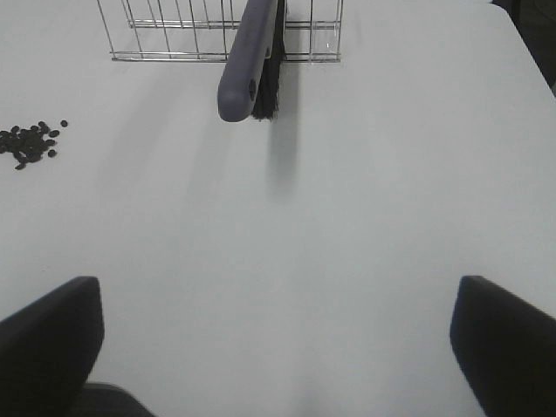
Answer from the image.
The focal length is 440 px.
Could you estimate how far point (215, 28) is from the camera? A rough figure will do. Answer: About 61 cm
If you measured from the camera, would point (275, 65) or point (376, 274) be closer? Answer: Point (376, 274)
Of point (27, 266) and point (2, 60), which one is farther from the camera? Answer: Point (2, 60)
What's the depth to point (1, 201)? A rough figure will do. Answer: About 43 cm
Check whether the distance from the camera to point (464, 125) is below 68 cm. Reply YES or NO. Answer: YES
